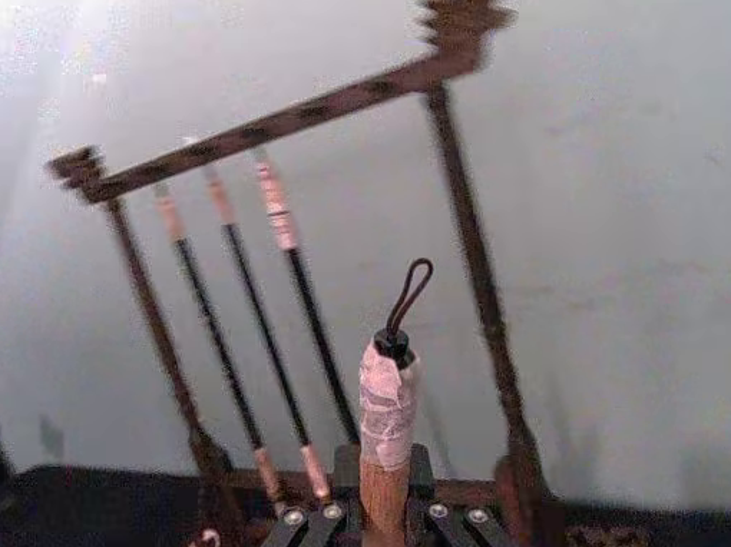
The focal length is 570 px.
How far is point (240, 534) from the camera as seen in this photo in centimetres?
44.4

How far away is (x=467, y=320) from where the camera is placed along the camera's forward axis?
44.0 cm

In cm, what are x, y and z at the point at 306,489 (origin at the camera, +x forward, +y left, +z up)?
(39.2, 4.2, -15.1)

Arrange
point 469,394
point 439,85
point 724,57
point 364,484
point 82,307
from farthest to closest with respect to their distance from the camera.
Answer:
point 82,307
point 469,394
point 724,57
point 439,85
point 364,484

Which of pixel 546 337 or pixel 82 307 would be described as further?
pixel 82 307

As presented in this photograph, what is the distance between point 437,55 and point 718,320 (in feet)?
0.83

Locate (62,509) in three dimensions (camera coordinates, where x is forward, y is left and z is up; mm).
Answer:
(697, 383, -299)

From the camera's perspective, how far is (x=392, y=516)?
0.464 ft

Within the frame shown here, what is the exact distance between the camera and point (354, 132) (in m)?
0.43

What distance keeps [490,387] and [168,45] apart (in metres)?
0.39

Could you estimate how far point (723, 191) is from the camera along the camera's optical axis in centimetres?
33.4

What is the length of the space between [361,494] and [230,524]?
34.7 centimetres

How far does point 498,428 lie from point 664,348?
0.477 ft

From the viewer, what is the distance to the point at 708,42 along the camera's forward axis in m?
0.31

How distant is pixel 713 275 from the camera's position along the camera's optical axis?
0.35 meters

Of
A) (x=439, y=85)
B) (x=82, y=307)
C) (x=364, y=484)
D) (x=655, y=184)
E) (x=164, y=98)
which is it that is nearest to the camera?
(x=364, y=484)

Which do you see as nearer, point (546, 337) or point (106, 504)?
point (546, 337)

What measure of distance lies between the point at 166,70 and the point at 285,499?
36.6 cm

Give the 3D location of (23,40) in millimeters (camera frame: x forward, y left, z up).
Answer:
(550, 338, 230)

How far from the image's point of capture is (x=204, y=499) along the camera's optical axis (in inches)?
16.97

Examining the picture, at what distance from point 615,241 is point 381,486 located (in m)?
0.29

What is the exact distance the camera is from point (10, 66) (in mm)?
572
